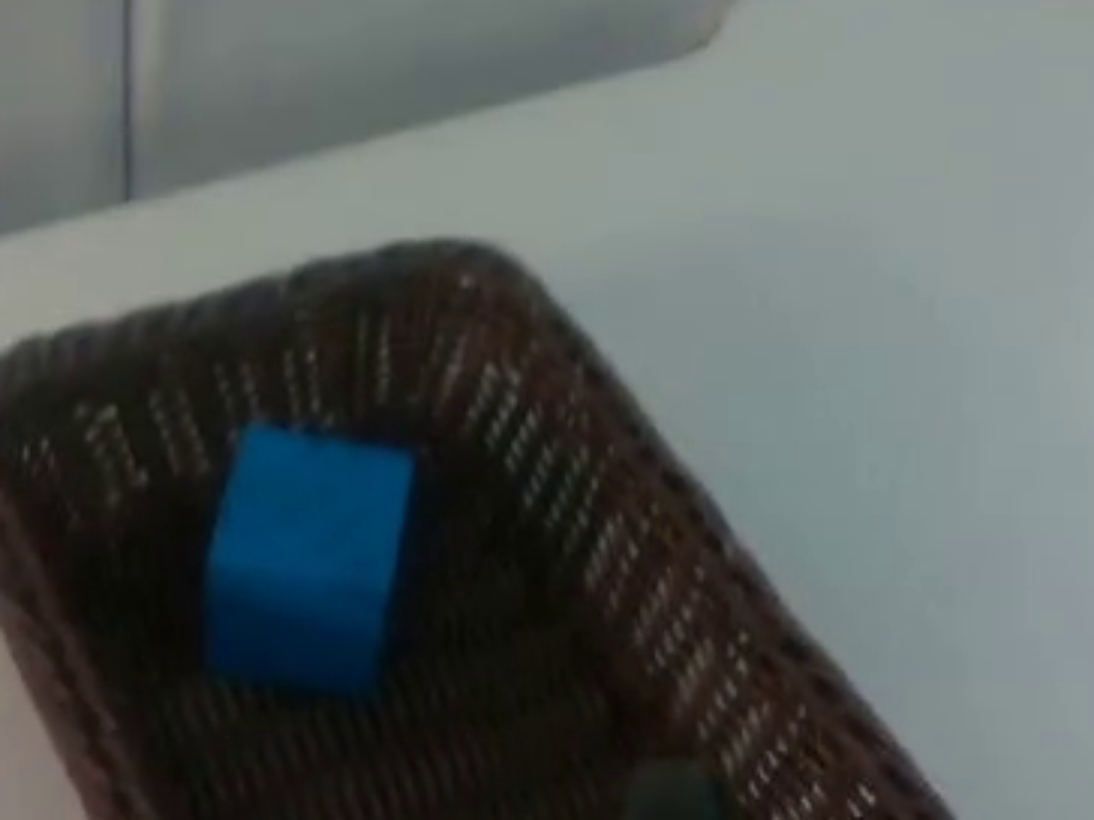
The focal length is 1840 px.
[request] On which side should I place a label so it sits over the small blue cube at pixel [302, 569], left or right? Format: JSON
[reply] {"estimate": "left"}
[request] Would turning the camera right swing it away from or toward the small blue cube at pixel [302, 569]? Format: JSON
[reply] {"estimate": "away from"}
